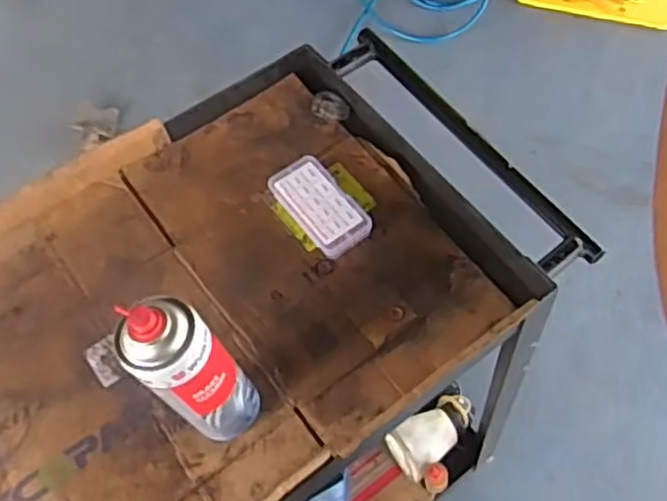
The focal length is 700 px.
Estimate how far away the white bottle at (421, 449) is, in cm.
137.0
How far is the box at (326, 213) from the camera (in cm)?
81.4
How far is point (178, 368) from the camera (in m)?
0.578
